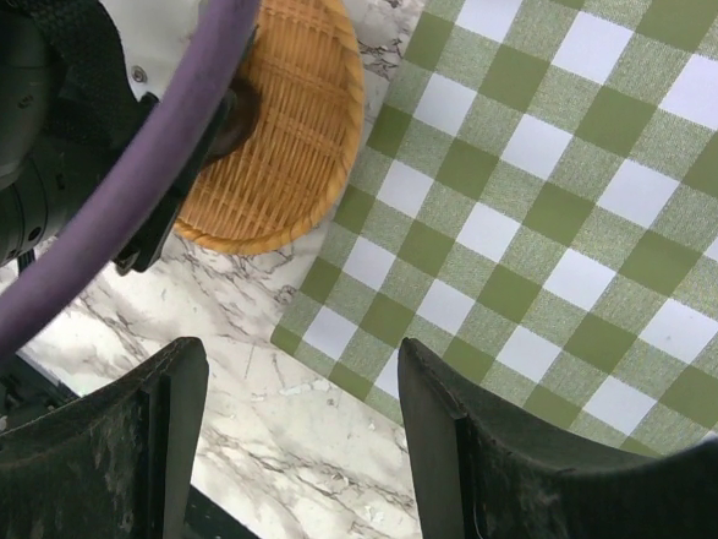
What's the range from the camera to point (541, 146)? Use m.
0.265 m
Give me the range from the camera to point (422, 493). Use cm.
11.2 cm
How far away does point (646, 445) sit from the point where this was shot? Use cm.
27.8 cm
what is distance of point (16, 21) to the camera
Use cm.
9.9 cm
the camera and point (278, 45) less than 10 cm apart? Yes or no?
No
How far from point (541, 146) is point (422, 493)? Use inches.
7.9 in
